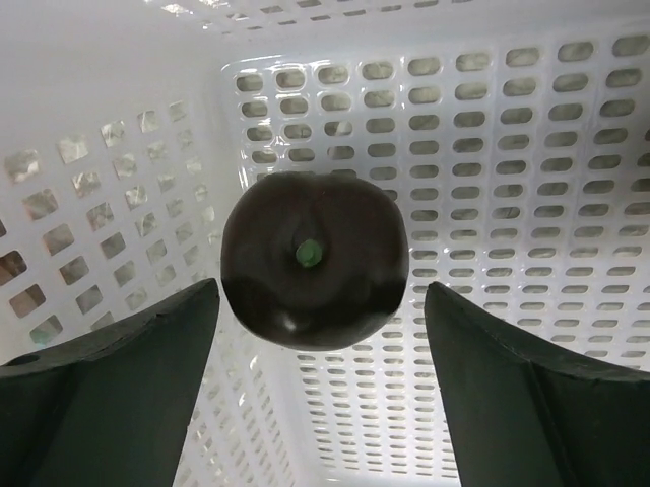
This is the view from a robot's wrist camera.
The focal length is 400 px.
### right shift needed to reach the white basket at pixel (x=518, y=182)?
[a] Yes
[b] No
a

### how far till the fingertips are even with the white basket at pixel (x=518, y=182)
[a] 72 millimetres
[b] 15 millimetres
[c] 156 millimetres
[d] 33 millimetres
d

